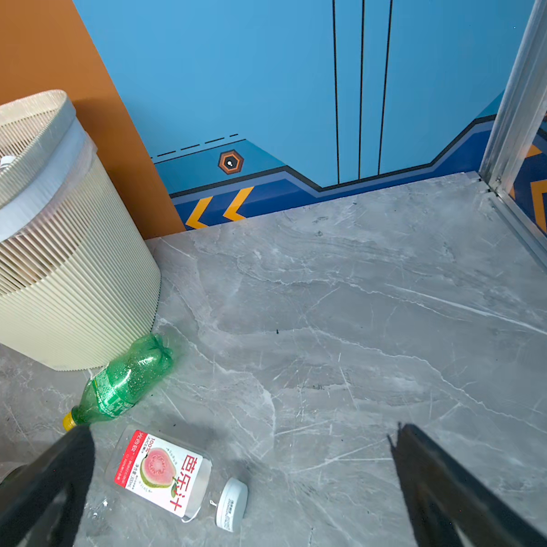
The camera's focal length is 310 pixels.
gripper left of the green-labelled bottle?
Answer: No.
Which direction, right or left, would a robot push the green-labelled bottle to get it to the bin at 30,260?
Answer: Left.
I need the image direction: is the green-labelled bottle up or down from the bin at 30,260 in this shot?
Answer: Down.
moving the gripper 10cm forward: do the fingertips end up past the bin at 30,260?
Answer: No.
